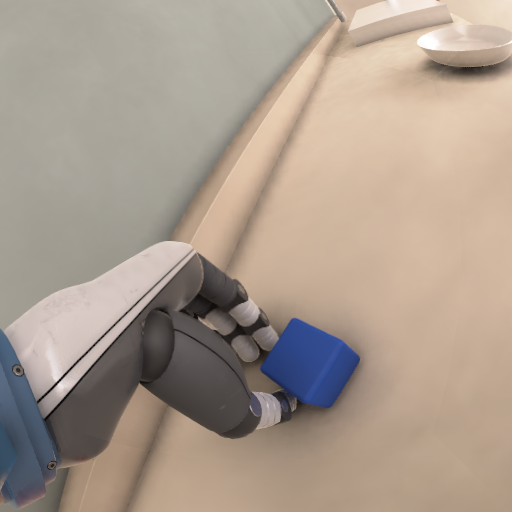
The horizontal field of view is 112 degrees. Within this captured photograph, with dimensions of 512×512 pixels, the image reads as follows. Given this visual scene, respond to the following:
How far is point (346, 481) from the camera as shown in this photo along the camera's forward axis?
133 millimetres

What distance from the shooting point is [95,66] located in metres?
0.264

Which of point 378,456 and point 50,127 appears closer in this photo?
point 378,456

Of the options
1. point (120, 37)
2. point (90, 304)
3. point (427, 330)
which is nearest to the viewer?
point (90, 304)

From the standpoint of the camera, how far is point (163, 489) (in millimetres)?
203

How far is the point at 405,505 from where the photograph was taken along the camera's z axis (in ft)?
0.317

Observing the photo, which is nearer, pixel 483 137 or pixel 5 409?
pixel 5 409

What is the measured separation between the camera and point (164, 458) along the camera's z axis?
0.231 metres

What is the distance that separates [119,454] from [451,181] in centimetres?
49.0

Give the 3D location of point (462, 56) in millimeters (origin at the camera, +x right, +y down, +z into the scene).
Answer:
(348, -336, 246)

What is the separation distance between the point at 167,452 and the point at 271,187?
0.414 meters

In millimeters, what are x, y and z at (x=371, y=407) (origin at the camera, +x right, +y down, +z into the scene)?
(87, 114, 160)

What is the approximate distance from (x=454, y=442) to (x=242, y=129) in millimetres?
558

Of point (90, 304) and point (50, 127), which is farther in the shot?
point (50, 127)

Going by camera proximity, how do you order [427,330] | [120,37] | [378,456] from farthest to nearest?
[120,37], [427,330], [378,456]

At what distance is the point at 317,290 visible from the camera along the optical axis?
0.255 meters

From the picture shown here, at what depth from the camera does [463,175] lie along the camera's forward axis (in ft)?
0.688

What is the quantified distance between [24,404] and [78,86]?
0.395m

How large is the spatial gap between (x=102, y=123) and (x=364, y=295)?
0.388 metres

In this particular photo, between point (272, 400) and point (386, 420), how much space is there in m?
0.088

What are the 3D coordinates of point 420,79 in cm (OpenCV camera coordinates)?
(31.6, -33.9, 34.9)

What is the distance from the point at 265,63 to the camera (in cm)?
57.1

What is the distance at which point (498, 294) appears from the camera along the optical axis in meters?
0.139
